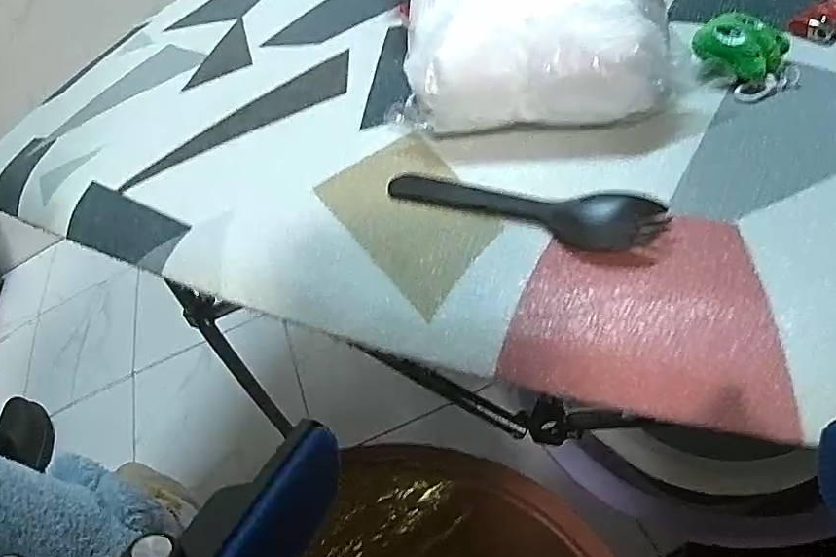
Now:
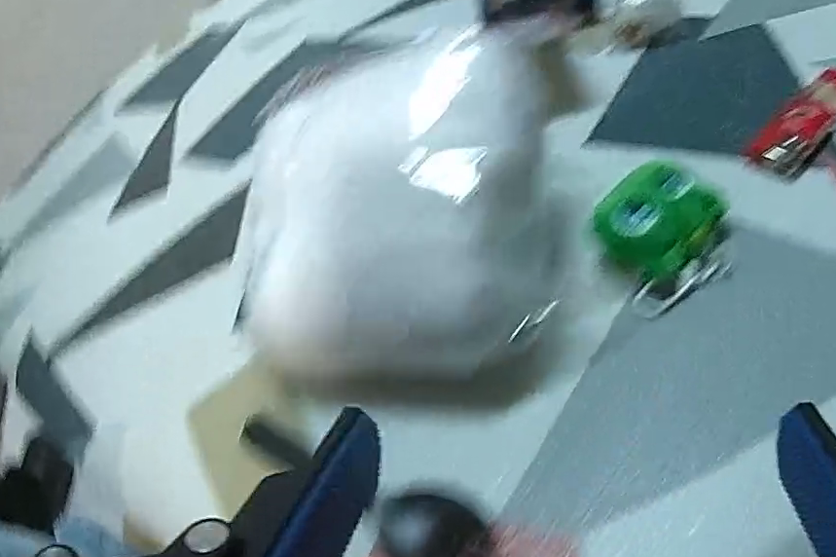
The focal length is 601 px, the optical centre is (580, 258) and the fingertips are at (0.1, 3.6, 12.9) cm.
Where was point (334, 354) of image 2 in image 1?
[506, 105]
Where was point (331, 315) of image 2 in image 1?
[509, 69]
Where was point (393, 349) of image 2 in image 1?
[560, 99]
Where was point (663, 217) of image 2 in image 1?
[749, 38]
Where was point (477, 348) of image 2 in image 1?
[636, 88]
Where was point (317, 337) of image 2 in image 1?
[494, 88]
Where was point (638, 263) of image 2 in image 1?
[733, 69]
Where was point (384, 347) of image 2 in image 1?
[553, 98]
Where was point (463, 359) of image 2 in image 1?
[621, 107]
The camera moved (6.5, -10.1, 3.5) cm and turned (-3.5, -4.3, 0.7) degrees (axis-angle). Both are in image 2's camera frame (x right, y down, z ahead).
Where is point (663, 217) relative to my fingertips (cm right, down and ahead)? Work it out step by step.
Match in image 1: (749, 38)
Lens distortion: too large to triangulate
Depth ≈ 20.1 cm
Right of the camera = (x − centre x) × depth ÷ focal length = (663 − 580) × 20.1 ÷ 601 = 2.8 cm
Down from the camera = (y − centre y) × depth ÷ focal length = (217 − 258) × 20.1 ÷ 601 = -1.4 cm
Offset = (right, down, depth) − fingertips = (2.8, -1.4, 20.1) − (0.1, 3.6, 12.9) = (2.7, -5.0, 7.2) cm
Would closing now pinch that exact spot? no
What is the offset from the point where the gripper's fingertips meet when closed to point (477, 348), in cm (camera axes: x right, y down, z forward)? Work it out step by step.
Match in image 1: (636, 88)
Lens distortion: small
With the camera's turn undone = (636, 88) rotated by (3.5, 4.3, -0.7) degrees = (681, 45)
Shift in y = 45 − 348 = -303 px
Pixels from centre = 45 − 258 = -213 px
Depth = (focal length × move down − pixels from centre × move ahead) ÷ shift = (601 × (-10.1) − (-213) × 3.5) ÷ (-303) = (-6070.1 − (-745.5)) ÷ (-303) = -5324.6 ÷ (-303) = 17.6 cm
Right of the camera = (x − centre x) × depth ÷ focal length = (477 − 580) × 17.6 ÷ 601 = -3.0 cm
Down from the camera = (y − centre y) × depth ÷ focal length = (348 − 258) × 17.6 ÷ 601 = 2.6 cm
Offset = (right, down, depth) − fingertips = (-3.0, 2.6, 17.6) − (0.1, 3.6, 12.9) = (-3.1, -1.0, 4.7) cm
Would closing now pinch that exact spot? no
